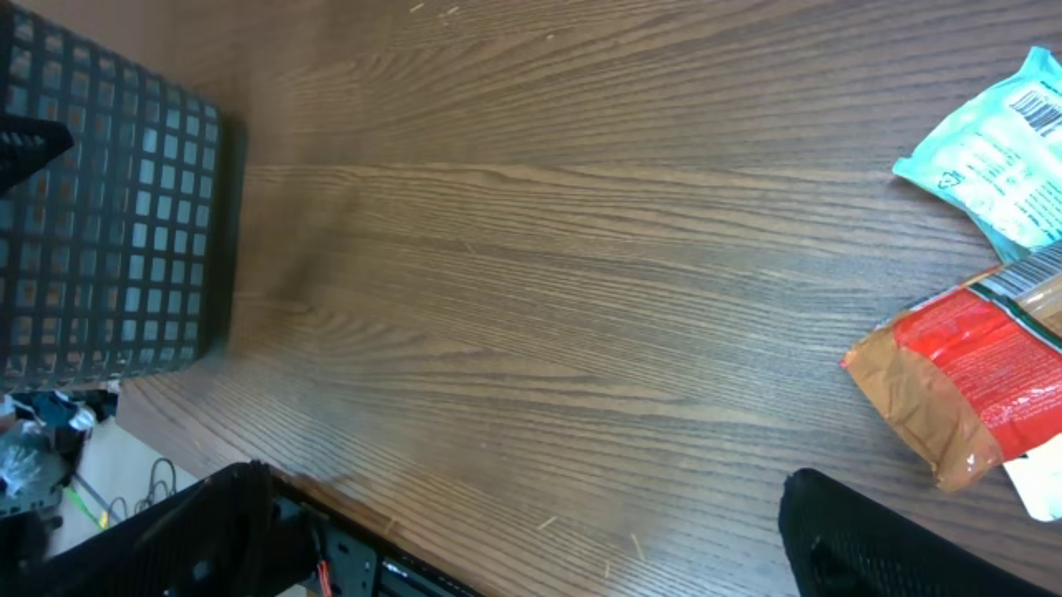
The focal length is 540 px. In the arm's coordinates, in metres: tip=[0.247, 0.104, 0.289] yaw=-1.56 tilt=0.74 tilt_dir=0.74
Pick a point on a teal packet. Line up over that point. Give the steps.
Teal packet: pixel (986, 160)
Spot straight below the gripper: (767, 388)
Gap right in the picture: about 0.113 m
Gap up in the picture: about 0.123 m
Picture right, in the arm's axes = (cos(yaw), sin(yaw)) = (cos(-1.56), sin(-1.56)) = (0.011, -1.000)
Picture up, in the arm's axes = (-sin(yaw), cos(yaw)) = (1.000, 0.011)
Move = gap right * picture right + gap up * picture up = 0.113 * (0.011, -1.000) + 0.123 * (1.000, 0.011) = (0.124, -0.112) m
New position = tip + move = (0.247, 0.104) + (0.124, -0.112) = (0.371, -0.008) m
Distance to move = sqrt(0.124^2 + (-0.112)^2) = 0.167 m
Lined up to begin with (within 0.02 m)? 0.167 >= 0.02, so no
